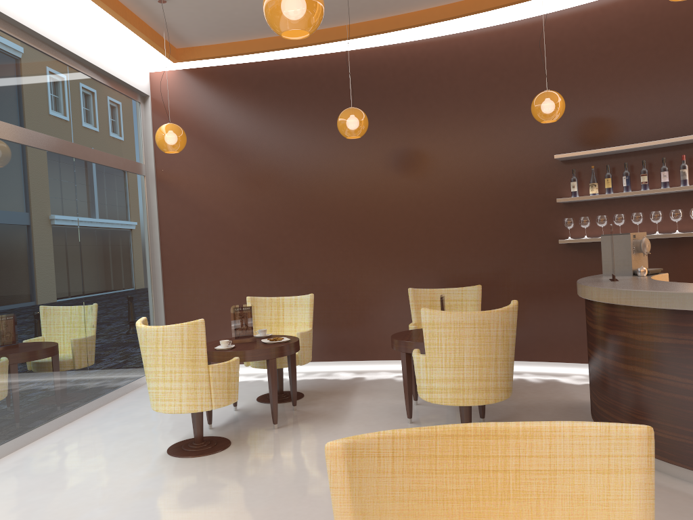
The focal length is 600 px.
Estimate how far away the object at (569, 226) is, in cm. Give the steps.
Opposite edges: (568, 217), (568, 239)
Actual span ≈ 22.4 cm
Span in the image = 239 − 217 = 22 px
Distance from the camera = focal length × actual span ÷ span in the image = 600 × 22.4 ÷ 22 = 610.9 cm
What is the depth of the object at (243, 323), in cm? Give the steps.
Opposite edges: (242, 305), (244, 341)
Actual span ≈ 31.9 cm
Span in the image = √((244 − 242)² + (341 − 305)²) = 36 px
Distance from the camera = focal length × actual span ÷ span in the image = 600 × 31.9 ÷ 36 = 531.7 cm
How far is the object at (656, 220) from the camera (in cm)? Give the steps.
Opposite edges: (655, 210), (655, 234)
Actual span ≈ 22.8 cm
Span in the image = 234 − 210 = 24 px
Distance from the camera = focal length × actual span ÷ span in the image = 600 × 22.8 ÷ 24 = 570.0 cm
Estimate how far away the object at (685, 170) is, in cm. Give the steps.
Opposite edges: (683, 154), (685, 186)
Actual span ≈ 29.2 cm
Span in the image = √((685 − 683)² + (186 − 154)²) = 32 px
Distance from the camera = focal length × actual span ÷ span in the image = 600 × 29.2 ÷ 32 = 547.5 cm
